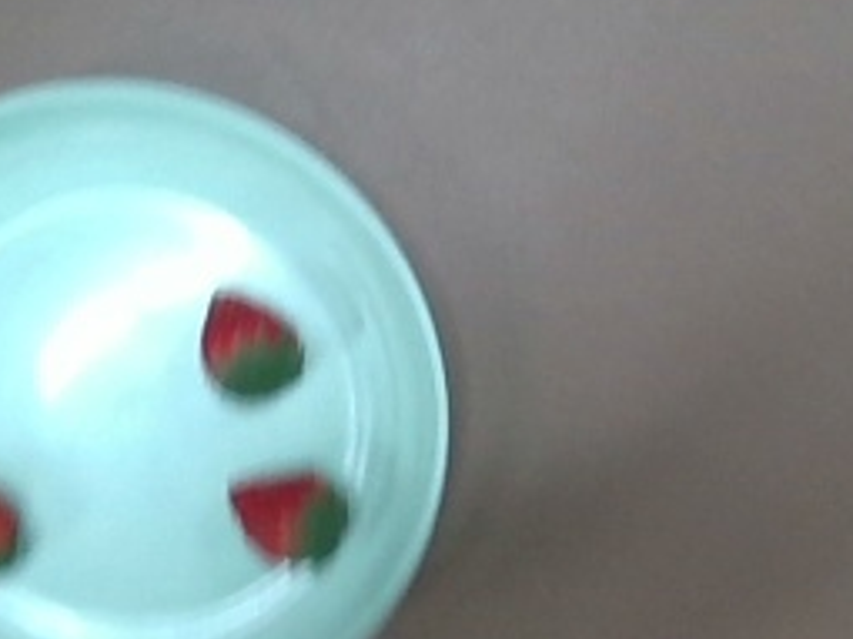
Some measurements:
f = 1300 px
(1) Should a person facing the camera turn right to look at the pale mint-green plate at column 1, row 306?
[A] no [B] yes
Solution: B
(2) Sliding the red strawberry at column 292, row 516 straight sideways out of the frame, which way is the longer trip, left or right?
[A] right [B] left
Solution: A
(3) Starting from the middle of the photo, should the arm slide right or left to touch the pale mint-green plate at column 1, row 306?
[A] right [B] left
Solution: B
